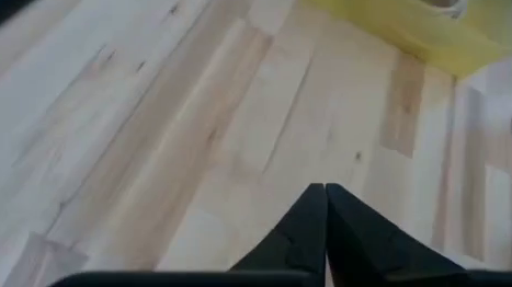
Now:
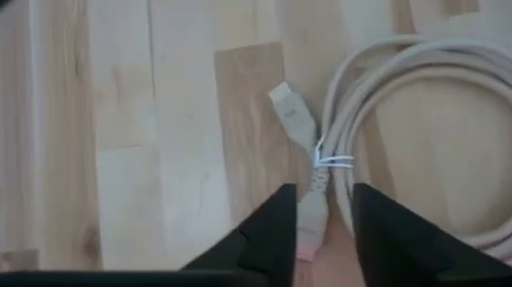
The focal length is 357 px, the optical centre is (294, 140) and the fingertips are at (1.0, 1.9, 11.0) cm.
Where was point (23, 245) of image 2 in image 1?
[77, 246]
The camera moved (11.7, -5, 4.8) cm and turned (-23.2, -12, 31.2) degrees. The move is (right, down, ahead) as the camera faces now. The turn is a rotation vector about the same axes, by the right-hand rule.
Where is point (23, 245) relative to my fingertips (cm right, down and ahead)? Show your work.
In image 1: (77, 246)
Lens distortion: small
With the camera's turn undone = (77, 246) rotated by (23.2, 12, -31.2) degrees = (215, 166)
Disparity in x = 215 - 23 = 192 px
Pixels from centre = 215 - 294 = -79 px
Depth = (focal length * move right - pixels from centre * move ahead) / disparity = (357 * 11.7 - (-79) * 4.8) / 192 = (4176.9 - (-379.2)) / 192 = 4556.1 / 192 = 23.7 cm
Right of the camera ≈ -18.2 cm
Down from the camera ≈ 7.1 cm
Offset = (right, down, depth) - fingertips = (-18.2, 7.1, 23.7) - (1.0, 1.9, 11.0) = (-19.2, 5.2, 12.7) cm
Between the fingers? no
